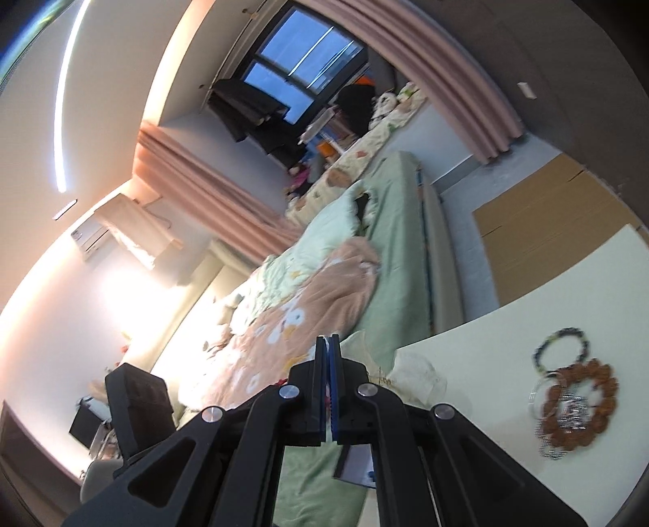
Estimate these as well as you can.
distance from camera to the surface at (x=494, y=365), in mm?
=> About 243 millimeters.
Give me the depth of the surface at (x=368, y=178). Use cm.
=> About 149.1 centimeters.
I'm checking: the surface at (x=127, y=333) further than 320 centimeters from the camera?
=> No.
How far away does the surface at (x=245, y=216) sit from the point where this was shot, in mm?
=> About 2122 millimeters.
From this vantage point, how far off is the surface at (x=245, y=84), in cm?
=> About 186.9 centimeters.
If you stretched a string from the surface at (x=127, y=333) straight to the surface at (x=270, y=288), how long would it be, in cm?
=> About 164.4 centimeters.
